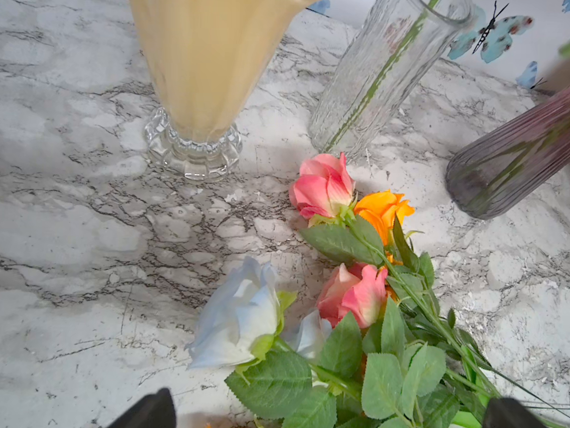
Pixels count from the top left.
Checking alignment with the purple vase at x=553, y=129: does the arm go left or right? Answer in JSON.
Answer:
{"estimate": "right"}
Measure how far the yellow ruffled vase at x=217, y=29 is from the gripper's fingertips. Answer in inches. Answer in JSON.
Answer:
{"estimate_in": 7.3}
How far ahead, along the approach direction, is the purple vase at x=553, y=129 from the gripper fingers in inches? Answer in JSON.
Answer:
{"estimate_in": 11.6}
